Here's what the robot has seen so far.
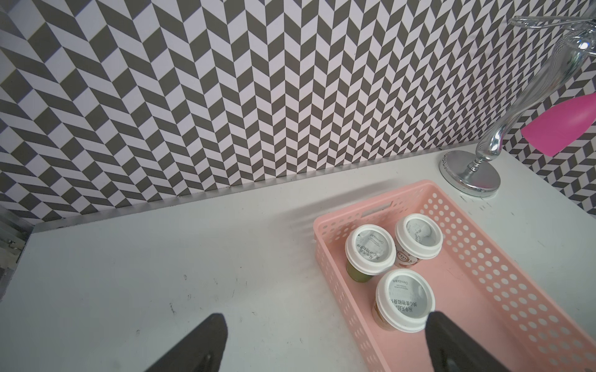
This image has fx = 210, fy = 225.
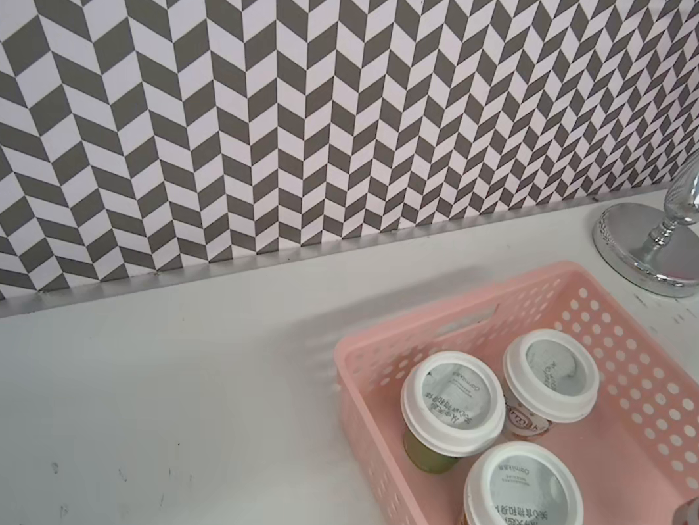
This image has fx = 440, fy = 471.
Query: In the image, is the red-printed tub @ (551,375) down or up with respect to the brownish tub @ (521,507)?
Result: up
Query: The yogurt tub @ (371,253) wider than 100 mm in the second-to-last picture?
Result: no
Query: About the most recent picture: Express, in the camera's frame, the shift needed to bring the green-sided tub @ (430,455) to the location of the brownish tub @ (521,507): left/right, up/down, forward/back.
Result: right: 47 mm, down: 11 mm and back: 56 mm
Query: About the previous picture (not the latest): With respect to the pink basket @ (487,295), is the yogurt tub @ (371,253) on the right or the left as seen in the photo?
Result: left
